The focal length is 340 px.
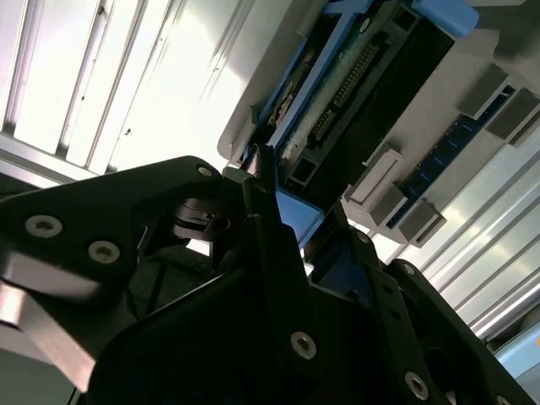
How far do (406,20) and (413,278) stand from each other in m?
0.082

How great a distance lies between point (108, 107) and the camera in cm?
25.6

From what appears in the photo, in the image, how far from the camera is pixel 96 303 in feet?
0.205

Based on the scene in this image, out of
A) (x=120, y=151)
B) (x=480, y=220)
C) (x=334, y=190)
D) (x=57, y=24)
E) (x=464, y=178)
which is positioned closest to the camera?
(x=334, y=190)

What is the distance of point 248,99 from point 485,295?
348 millimetres

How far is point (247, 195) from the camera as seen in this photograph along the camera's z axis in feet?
0.358

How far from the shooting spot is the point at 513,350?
0.385 meters

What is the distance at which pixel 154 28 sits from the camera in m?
0.230

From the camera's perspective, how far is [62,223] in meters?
0.067

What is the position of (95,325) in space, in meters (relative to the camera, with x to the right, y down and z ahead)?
(-0.032, 0.023, 0.061)

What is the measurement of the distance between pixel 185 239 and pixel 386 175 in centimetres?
21.5

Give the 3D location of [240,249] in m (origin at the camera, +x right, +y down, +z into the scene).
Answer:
(-0.008, 0.013, 0.092)

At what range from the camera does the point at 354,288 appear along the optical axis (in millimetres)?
100

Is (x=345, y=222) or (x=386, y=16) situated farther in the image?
(x=345, y=222)

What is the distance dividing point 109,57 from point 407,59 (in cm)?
21.6

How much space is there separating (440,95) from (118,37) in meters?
0.240

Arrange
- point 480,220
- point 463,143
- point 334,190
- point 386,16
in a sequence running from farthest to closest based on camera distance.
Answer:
point 480,220, point 463,143, point 334,190, point 386,16

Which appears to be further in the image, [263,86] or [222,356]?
[263,86]

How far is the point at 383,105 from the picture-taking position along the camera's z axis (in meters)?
0.107

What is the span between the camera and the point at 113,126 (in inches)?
10.37

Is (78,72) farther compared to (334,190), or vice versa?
(78,72)

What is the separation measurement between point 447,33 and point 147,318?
10.8 centimetres

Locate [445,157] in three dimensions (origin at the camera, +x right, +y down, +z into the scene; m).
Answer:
(0.138, -0.034, 0.261)
